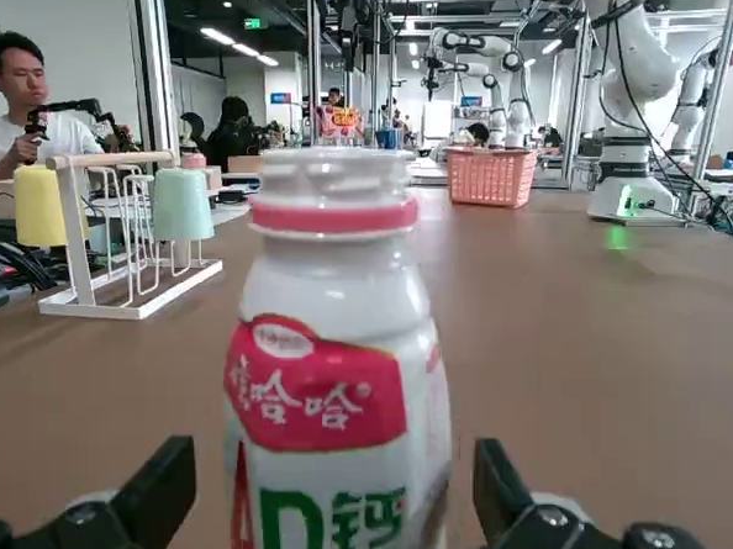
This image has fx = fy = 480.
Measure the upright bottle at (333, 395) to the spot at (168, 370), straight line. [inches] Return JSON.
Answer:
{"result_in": 14.6}
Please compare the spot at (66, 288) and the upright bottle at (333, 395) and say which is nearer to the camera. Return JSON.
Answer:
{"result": "upright bottle at (333, 395)"}
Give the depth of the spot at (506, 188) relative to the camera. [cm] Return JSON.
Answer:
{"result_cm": 147.2}
